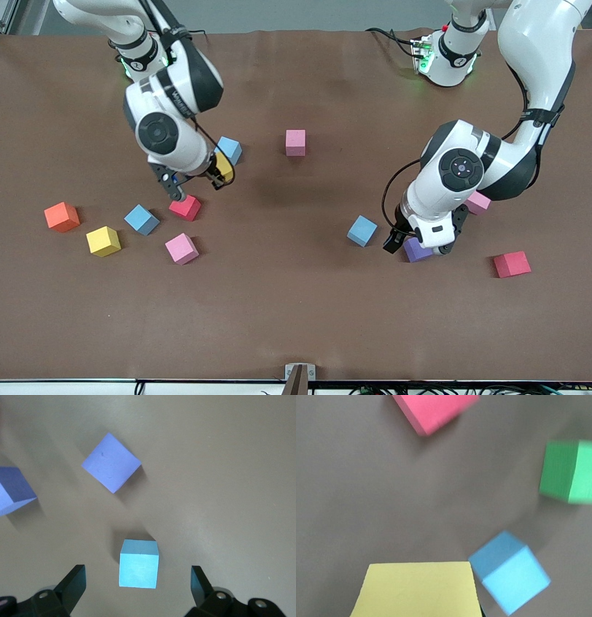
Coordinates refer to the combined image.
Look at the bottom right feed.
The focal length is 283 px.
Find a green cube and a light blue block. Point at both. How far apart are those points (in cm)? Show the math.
Green cube: at (584, 472), depth ~ 29.3 cm
Light blue block: at (508, 573), depth ~ 30.7 cm
Gap across the image ~ 13.1 cm
Depth gap = 30.7 - 29.3 = 1.4 cm
Total distance = sqrt(gap across the image**2 + depth gap**2) = sqrt(13.1**2 + 1.4**2) = 13.2 cm
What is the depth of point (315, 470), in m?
0.30
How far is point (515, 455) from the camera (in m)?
0.34
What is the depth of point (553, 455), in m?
0.33
